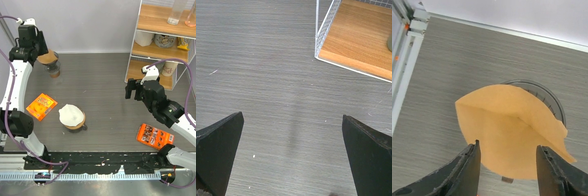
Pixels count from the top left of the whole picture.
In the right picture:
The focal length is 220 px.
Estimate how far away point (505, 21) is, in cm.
49.2
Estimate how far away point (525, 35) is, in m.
0.507
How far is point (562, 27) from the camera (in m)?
0.474
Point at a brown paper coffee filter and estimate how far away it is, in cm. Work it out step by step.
Pixel: (511, 127)
Edges: (493, 84), (535, 179)
Span in pixels = sqrt((535 - 493)^2 + (179 - 84)^2) = 104 px
Actual span: about 10.1 cm
Distance from the camera = focal length * actual span / span in pixels = 220 * 10.1 / 104 = 21.4 cm
